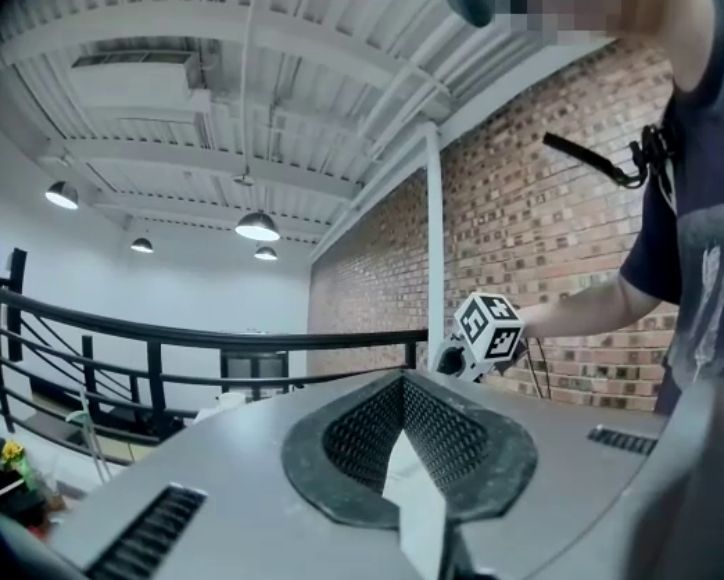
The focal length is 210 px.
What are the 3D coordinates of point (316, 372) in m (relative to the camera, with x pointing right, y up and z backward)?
(-1.014, -1.819, -4.543)

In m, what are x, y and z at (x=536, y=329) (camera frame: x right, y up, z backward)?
(0.266, -0.068, -0.258)

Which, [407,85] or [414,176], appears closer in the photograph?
[407,85]

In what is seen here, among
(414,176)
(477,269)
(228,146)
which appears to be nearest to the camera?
(477,269)

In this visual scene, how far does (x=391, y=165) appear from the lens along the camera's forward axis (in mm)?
1804

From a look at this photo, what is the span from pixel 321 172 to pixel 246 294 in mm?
3655

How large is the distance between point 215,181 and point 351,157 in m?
2.290

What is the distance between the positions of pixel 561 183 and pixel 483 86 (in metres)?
1.237

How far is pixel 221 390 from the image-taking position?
4.758 meters

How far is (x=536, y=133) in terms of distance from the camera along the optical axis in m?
0.663

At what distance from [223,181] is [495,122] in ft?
12.214

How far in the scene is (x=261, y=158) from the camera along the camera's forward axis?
2384mm

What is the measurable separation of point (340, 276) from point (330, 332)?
3.348 feet

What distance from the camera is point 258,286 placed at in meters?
5.088

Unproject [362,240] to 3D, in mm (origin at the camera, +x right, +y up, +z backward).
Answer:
(1, 634, -2658)

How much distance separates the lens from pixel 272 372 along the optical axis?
5488mm

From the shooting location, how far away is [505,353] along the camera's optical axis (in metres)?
0.246

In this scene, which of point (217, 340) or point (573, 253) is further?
point (217, 340)

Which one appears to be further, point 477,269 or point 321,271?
point 321,271

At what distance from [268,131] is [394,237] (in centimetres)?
186.4

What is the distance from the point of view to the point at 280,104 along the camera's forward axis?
1422mm

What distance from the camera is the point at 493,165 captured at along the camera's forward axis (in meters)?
0.935

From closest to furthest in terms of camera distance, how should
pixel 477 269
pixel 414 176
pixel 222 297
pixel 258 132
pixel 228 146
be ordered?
pixel 477 269 → pixel 414 176 → pixel 258 132 → pixel 228 146 → pixel 222 297
